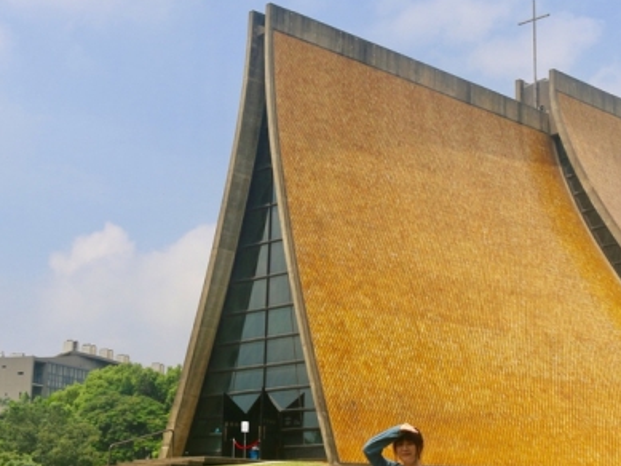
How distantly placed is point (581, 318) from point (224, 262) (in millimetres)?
8752

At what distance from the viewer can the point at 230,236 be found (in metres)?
25.0

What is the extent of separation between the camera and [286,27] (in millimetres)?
24812

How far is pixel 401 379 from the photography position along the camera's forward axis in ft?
72.0

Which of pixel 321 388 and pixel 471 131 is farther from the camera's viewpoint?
pixel 471 131

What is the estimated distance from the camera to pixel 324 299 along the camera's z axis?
22021 millimetres

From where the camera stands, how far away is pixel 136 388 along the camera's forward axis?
266 ft

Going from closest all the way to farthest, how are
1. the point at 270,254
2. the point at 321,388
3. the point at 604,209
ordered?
the point at 321,388 → the point at 270,254 → the point at 604,209

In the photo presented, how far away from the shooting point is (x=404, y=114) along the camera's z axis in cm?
2675

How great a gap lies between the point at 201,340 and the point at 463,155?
26.6 ft

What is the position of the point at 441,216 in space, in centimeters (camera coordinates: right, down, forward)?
(304, -39, 2559)

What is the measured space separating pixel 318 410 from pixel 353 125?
7.16m

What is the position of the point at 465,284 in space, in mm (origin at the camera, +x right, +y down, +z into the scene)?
(3474, 1168, 24732)

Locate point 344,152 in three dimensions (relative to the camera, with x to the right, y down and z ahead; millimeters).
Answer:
(742, -1784, 24522)

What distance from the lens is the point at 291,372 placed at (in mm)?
23455

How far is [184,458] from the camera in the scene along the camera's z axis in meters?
23.5

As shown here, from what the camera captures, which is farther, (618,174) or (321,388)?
(618,174)

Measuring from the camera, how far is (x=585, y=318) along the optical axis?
87.3ft

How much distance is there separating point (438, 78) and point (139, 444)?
37.2m

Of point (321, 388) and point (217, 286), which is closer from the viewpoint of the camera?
point (321, 388)

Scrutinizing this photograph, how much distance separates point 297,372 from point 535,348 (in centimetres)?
551

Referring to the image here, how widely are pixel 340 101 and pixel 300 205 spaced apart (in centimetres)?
355

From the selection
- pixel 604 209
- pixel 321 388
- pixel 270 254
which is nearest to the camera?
pixel 321 388
